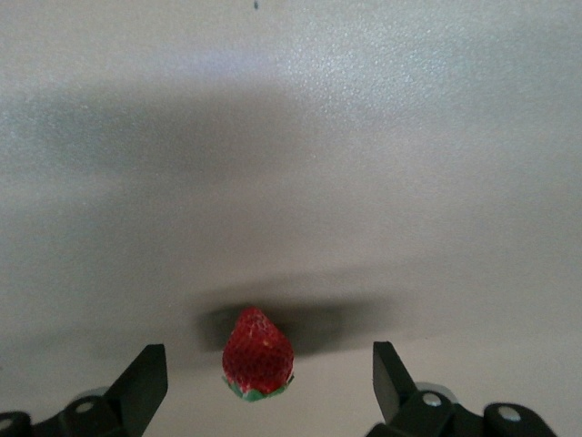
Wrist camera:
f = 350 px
The lateral offset of the small red strawberry from the gripper fingertips is 0.4 cm left.
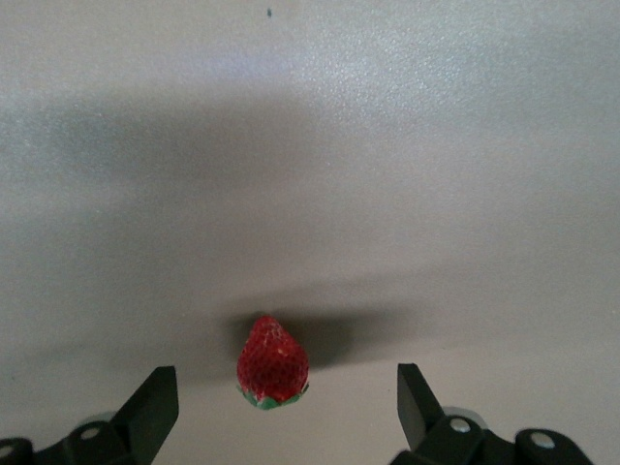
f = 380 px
The lateral offset of the red strawberry from the gripper fingertips is 0.6 cm left.
